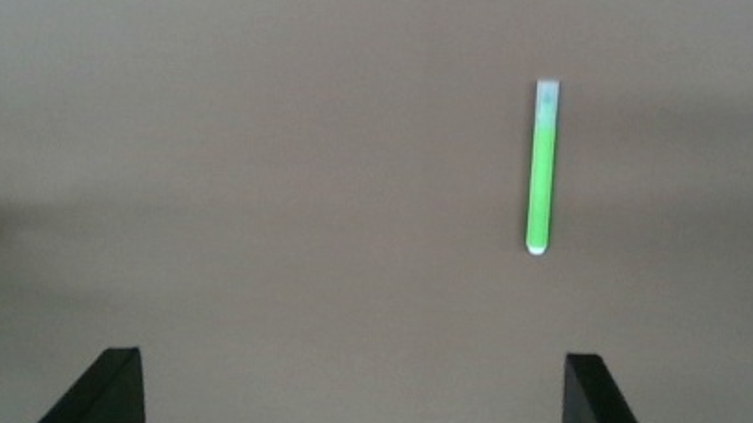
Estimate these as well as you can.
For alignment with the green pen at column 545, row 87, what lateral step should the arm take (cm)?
11.5 centimetres to the right, more or less.

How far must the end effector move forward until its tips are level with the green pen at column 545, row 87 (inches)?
The green pen at column 545, row 87 is 14.5 inches ahead.

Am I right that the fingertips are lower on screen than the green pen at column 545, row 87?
Yes.

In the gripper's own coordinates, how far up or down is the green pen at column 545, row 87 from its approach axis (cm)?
It's 3.2 centimetres up.

